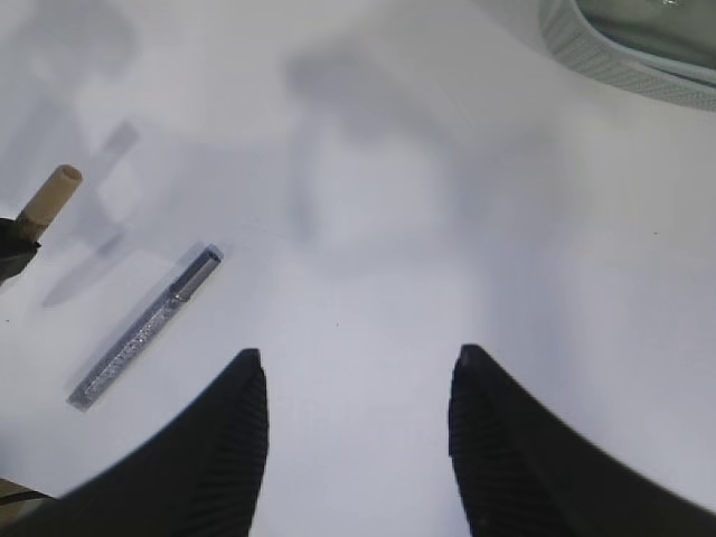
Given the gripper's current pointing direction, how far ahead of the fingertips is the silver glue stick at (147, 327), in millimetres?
188 millimetres.
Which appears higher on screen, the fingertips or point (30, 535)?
In the photo, the fingertips appear higher than point (30, 535).
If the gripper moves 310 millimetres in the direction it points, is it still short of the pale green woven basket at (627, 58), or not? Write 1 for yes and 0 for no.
0
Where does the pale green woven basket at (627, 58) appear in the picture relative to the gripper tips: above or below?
In the picture, the pale green woven basket at (627, 58) is above the gripper tips.
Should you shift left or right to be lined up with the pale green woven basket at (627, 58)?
Looks like right.
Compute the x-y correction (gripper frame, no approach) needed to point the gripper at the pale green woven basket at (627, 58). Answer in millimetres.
It's 116 millimetres right and 49 millimetres up.
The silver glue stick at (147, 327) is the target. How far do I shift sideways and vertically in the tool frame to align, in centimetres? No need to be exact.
You'd move 12 centimetres left and 11 centimetres down.
